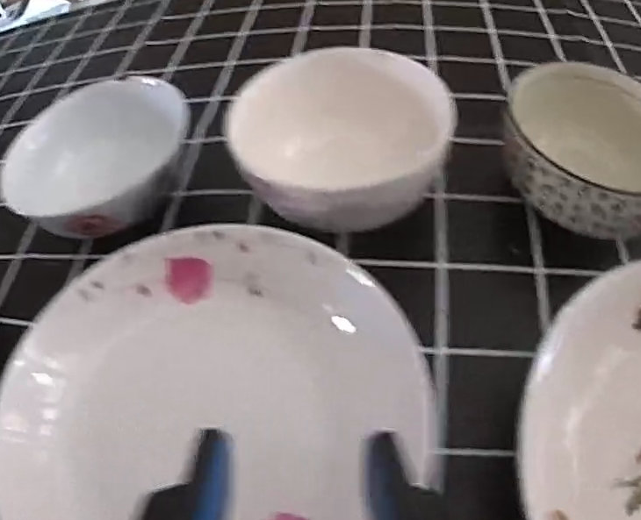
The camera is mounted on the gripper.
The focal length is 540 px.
The distance separating the surface at column 303, row 503 and the surface at column 241, row 349 is roughly 76 mm.
From the camera's viewpoint, the farther of the surface at column 536, row 44 and the surface at column 633, row 222 is the surface at column 536, row 44.
Weighing the surface at column 205, row 191 against the surface at column 241, row 349 for camera distance, the nearer is the surface at column 241, row 349.
